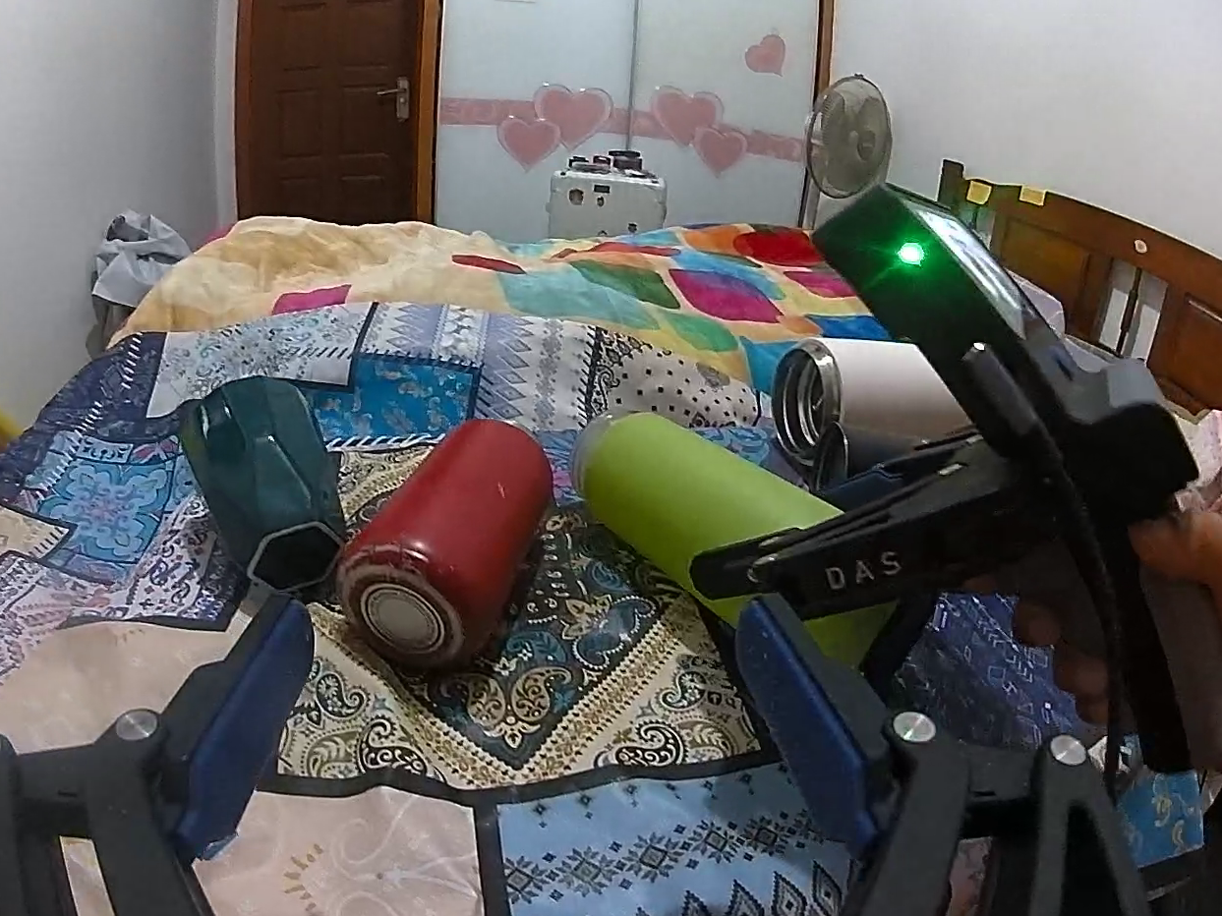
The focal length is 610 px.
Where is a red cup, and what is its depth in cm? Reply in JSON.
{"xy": [425, 584], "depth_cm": 19.2}
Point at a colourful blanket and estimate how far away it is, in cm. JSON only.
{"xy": [725, 295], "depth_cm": 84.0}
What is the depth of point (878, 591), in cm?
12.9
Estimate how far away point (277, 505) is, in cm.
23.5
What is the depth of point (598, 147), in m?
2.018
